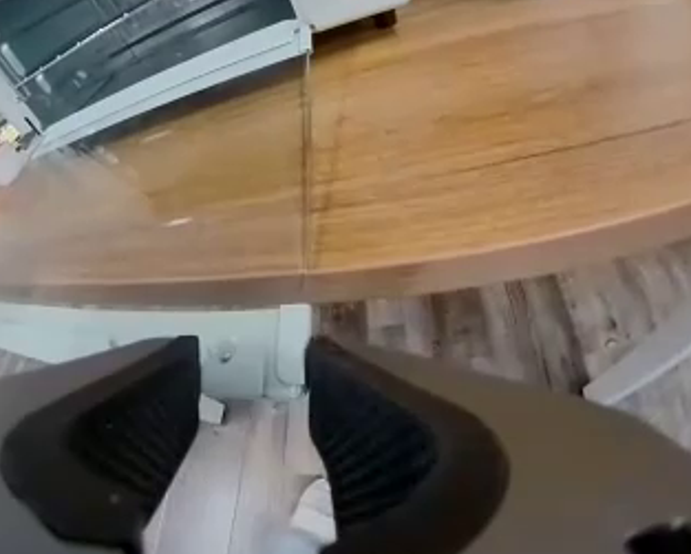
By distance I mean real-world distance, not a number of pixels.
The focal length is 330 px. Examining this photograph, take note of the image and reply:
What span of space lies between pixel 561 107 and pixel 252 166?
15.4 cm

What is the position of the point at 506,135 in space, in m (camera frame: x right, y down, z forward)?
(0.071, -0.055, 0.133)

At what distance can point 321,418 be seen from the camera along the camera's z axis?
4.13 inches

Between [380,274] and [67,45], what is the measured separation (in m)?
0.476

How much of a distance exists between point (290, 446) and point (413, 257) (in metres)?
0.793

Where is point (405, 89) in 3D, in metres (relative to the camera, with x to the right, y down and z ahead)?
(0.037, -0.100, 0.167)

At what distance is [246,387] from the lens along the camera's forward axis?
110 mm

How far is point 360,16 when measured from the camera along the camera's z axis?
184 mm

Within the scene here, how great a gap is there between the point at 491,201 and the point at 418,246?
3.2 centimetres

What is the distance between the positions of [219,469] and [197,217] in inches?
32.83

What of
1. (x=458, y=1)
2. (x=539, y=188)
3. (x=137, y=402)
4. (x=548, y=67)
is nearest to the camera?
(x=137, y=402)

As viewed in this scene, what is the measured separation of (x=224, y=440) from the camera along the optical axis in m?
0.813

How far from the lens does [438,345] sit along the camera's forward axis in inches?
34.34

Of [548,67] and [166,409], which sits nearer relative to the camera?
[166,409]

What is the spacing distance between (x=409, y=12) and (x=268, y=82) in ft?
0.441

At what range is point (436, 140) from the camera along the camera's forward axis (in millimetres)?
142

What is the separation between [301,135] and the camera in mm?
169

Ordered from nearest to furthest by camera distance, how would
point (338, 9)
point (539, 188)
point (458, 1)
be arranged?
1. point (539, 188)
2. point (338, 9)
3. point (458, 1)

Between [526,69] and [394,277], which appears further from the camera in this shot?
[526,69]

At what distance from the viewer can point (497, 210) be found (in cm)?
11.8

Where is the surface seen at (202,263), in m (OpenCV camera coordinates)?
(-0.062, -0.004, 0.138)

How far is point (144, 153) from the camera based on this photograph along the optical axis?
20.9cm

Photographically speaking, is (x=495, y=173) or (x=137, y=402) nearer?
(x=137, y=402)
